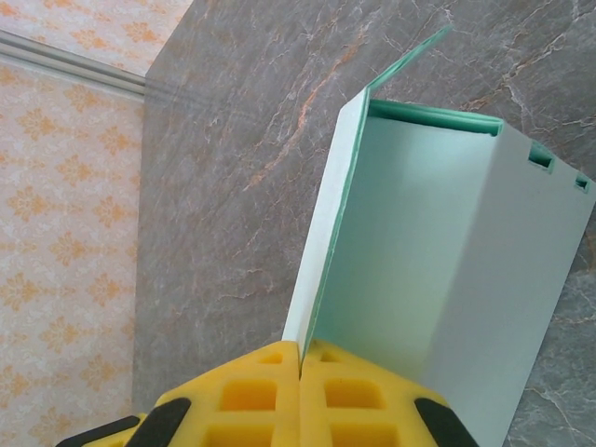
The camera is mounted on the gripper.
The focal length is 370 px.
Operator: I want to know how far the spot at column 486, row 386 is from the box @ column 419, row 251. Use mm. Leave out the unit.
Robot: 68
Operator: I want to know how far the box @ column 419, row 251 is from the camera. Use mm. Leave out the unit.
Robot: 97
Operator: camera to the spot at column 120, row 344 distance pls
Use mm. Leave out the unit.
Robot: 653
